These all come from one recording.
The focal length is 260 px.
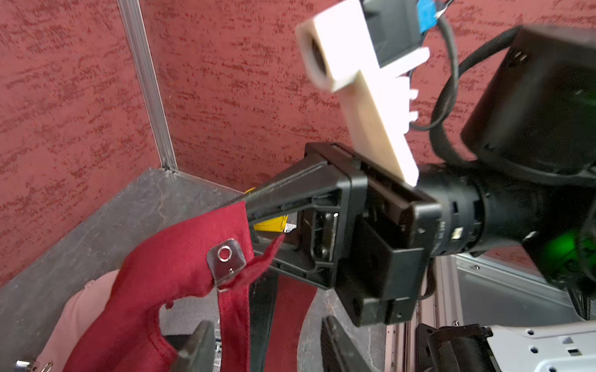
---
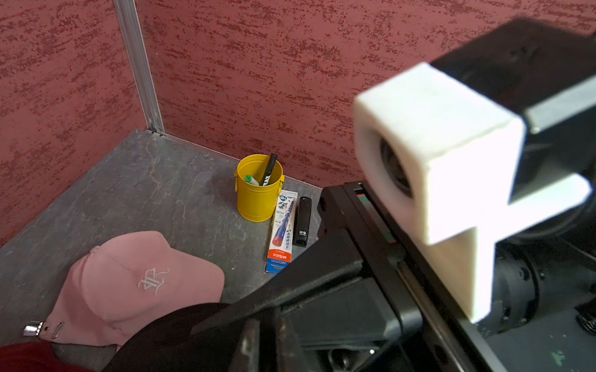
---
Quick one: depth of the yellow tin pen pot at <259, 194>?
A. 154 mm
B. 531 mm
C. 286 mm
B. 531 mm
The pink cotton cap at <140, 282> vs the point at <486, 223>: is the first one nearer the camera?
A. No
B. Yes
A. No
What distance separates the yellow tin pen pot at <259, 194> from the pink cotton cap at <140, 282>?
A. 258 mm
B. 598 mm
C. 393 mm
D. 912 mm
A. 258 mm
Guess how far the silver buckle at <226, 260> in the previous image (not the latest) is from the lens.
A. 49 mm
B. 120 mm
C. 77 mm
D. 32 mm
B. 120 mm
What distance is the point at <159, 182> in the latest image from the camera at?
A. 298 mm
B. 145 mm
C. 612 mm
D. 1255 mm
C. 612 mm
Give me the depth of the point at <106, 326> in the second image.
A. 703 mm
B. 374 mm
B. 374 mm
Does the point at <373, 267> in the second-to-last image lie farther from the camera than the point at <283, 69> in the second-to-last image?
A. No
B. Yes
A. No
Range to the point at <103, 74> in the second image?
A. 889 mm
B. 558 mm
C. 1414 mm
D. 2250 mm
B. 558 mm
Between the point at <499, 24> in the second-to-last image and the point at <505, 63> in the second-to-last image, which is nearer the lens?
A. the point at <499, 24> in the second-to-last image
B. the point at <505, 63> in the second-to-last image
B. the point at <505, 63> in the second-to-last image
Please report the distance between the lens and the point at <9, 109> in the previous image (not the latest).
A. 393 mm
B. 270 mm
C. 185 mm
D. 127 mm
A. 393 mm
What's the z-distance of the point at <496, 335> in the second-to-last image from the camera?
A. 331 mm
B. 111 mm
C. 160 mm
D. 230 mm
A. 331 mm
